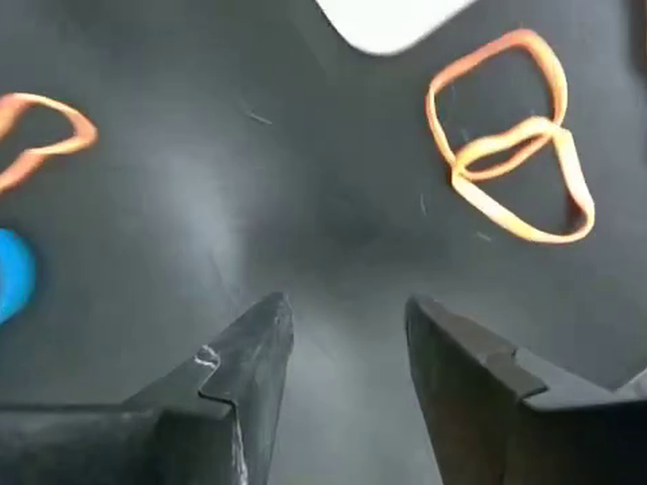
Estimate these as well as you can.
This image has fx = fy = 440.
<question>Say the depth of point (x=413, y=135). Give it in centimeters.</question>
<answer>20.2 cm</answer>
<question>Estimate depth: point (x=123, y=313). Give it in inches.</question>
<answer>8.3 in</answer>
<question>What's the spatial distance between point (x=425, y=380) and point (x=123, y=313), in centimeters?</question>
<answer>16.8 cm</answer>
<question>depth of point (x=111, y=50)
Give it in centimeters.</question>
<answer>20.4 cm</answer>
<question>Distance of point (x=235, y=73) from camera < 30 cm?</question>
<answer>yes</answer>
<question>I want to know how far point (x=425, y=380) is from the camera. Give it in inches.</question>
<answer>3.6 in</answer>
